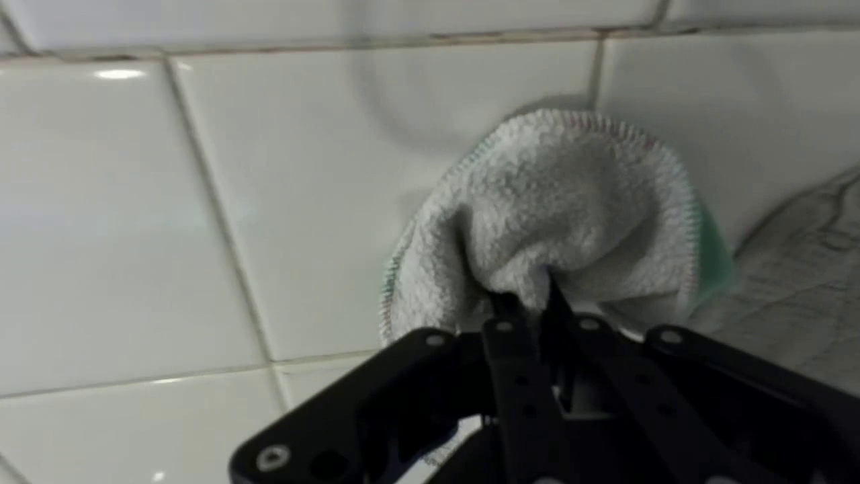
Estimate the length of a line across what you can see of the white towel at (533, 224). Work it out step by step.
Actual span ~ 9.7 cm
Endpoints: (402, 234), (707, 211)
Span in the image = sqrt((707 - 402)**2 + (234 - 211)**2) = 306 px
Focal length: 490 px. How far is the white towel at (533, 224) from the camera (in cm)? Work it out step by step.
Distance from the camera = focal length * actual span / span in the image = 490 * 9.7 / 306 = 15.5 cm
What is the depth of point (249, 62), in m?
0.119
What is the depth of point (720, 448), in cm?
7.6
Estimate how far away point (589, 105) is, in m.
0.142
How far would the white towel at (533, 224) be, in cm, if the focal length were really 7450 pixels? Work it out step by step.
Distance from the camera = focal length * actual span / span in the image = 7450 * 9.7 / 306 = 236.2 cm
